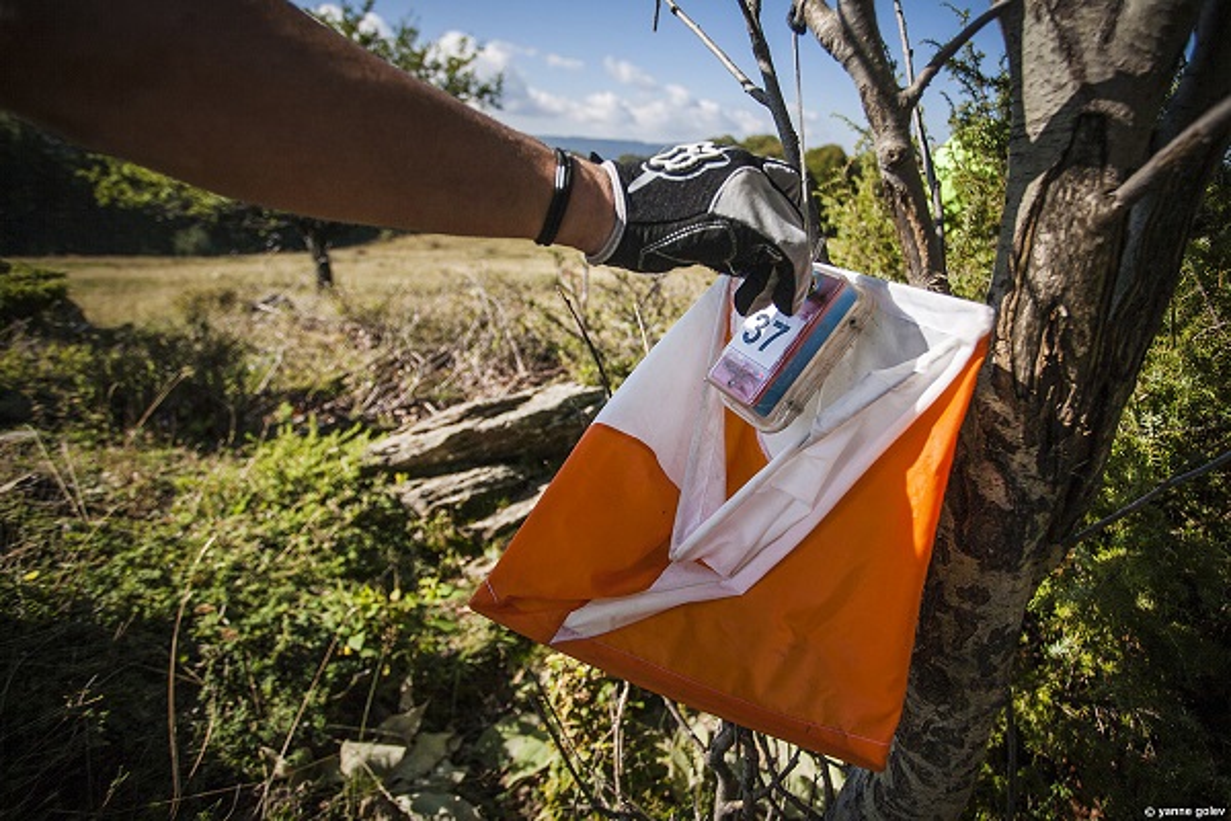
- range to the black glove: 19 inches
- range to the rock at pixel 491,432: 64 inches
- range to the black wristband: 18 inches
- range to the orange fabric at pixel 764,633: 19 inches
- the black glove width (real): 3 inches
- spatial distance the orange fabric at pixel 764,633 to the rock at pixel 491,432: 48 inches
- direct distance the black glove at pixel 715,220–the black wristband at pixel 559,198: 4 inches
